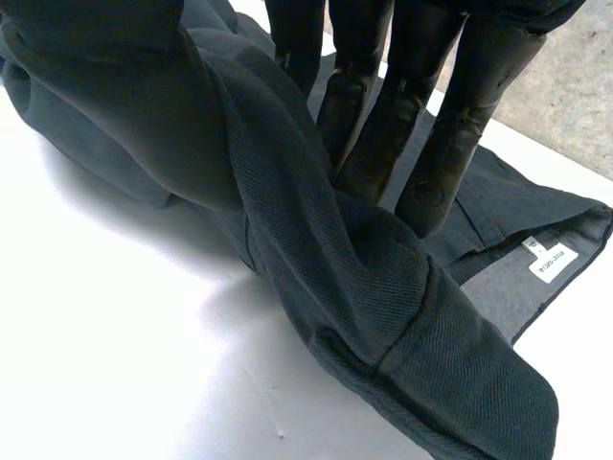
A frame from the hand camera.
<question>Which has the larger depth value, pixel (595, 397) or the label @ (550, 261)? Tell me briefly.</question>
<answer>That's the label @ (550, 261).</answer>
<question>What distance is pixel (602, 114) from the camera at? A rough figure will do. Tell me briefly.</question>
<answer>Depth: 528mm.</answer>
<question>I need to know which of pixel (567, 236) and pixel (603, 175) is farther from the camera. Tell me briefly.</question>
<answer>Farther: pixel (603, 175)</answer>
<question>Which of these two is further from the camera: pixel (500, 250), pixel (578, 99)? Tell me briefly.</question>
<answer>My answer is pixel (578, 99).</answer>
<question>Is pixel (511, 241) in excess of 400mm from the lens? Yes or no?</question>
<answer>no</answer>
